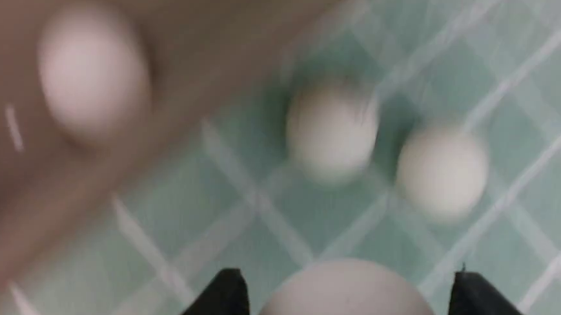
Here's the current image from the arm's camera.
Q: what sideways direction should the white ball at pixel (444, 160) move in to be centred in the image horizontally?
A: left
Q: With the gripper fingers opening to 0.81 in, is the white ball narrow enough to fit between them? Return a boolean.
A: False
